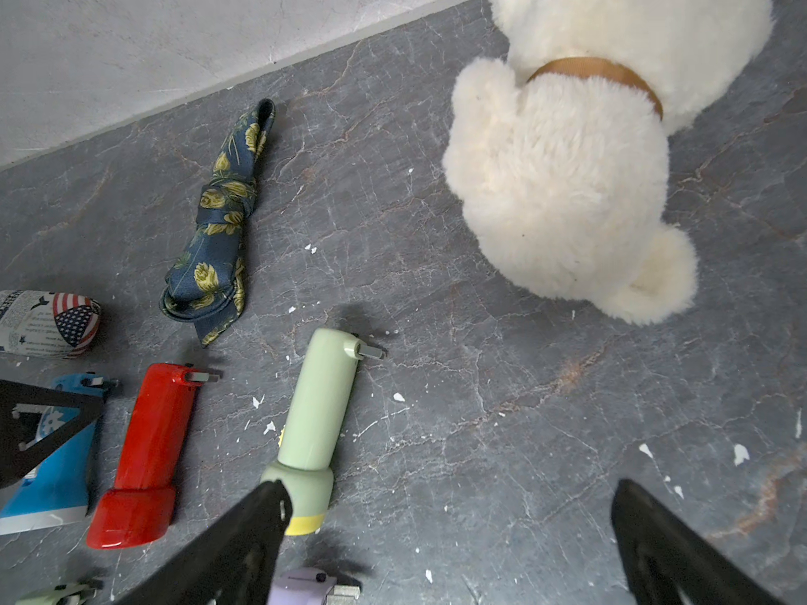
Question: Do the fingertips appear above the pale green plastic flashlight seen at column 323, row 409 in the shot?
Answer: No.

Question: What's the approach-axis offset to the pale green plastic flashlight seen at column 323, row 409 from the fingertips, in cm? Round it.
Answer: Around 11 cm forward.

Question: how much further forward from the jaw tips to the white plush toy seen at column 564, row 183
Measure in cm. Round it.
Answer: 9 cm ahead.

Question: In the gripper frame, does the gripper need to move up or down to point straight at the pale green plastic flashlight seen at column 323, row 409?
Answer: Go down.

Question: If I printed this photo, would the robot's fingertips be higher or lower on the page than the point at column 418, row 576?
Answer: In the photo, the robot's fingertips appear higher than the point at column 418, row 576.

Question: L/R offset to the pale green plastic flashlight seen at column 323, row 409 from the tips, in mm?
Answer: Maybe 88 mm left.

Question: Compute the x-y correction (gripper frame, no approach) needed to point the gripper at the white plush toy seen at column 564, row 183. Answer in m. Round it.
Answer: It's 0.05 m right and 0.07 m up.

